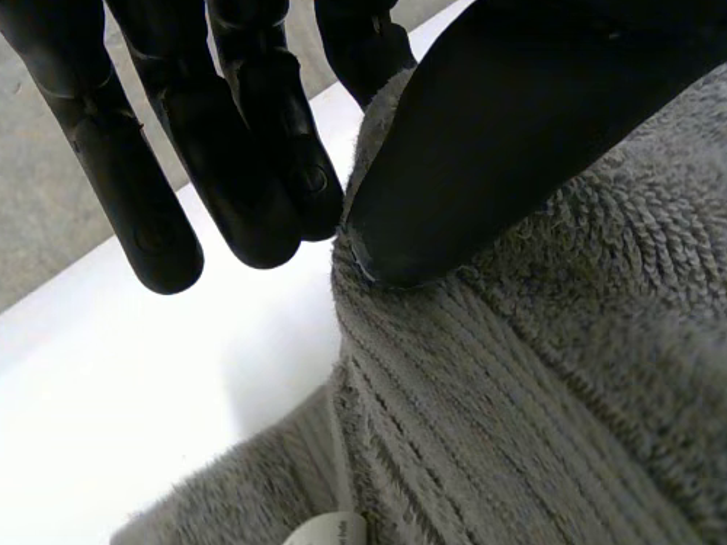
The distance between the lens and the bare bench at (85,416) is 30.1 cm.
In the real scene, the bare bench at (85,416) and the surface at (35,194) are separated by 29.6 cm, point to point.
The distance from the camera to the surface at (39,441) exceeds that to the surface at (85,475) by 4.5 cm.
